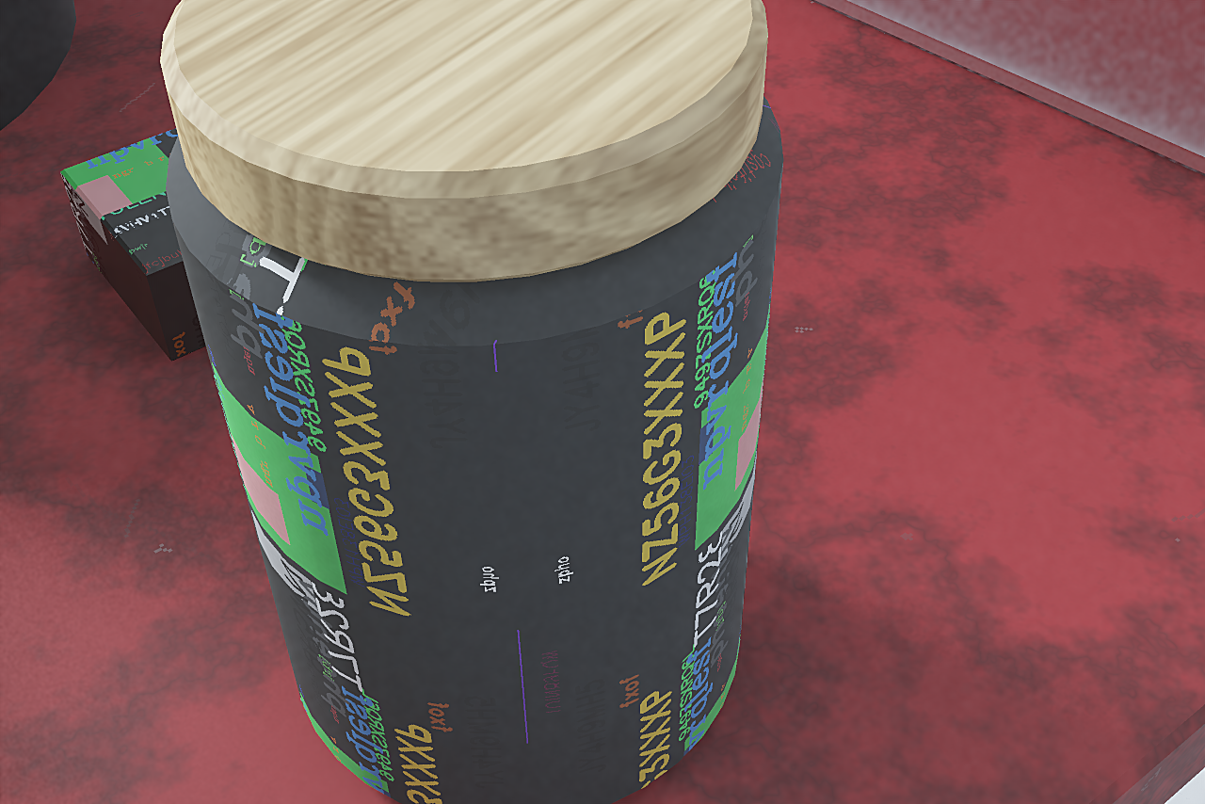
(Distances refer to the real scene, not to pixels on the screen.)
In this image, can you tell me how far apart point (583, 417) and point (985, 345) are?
0.18 m

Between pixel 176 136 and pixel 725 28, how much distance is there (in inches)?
8.14

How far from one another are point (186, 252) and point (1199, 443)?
0.22 m

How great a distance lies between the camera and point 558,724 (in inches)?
8.55

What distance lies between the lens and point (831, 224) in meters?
0.36

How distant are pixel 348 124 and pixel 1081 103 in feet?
0.91

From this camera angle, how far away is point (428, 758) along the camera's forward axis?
8.84 inches

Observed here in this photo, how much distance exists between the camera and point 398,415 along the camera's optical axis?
0.564ft

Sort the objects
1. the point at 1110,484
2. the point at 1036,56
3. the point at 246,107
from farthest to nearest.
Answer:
the point at 1036,56, the point at 1110,484, the point at 246,107

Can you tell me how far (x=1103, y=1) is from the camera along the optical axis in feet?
1.09

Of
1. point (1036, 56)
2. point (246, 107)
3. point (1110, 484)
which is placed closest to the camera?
point (246, 107)

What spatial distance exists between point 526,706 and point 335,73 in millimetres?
96

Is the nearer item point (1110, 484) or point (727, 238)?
point (727, 238)

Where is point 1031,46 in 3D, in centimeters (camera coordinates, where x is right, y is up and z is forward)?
(11.1, 9.2, 37.6)

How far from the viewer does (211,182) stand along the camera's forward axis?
16.8 cm

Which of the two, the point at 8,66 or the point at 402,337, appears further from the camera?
the point at 8,66

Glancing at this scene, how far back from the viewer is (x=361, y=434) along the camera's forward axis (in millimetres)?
176

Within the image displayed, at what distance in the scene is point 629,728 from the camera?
0.740ft

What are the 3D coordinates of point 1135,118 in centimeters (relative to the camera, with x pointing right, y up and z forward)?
(13.7, 7.3, 37.3)

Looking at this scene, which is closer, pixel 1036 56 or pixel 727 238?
pixel 727 238

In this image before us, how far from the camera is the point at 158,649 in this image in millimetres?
269

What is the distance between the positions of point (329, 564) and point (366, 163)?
67mm

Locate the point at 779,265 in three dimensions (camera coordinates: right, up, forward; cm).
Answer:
(4.2, 3.3, 34.8)
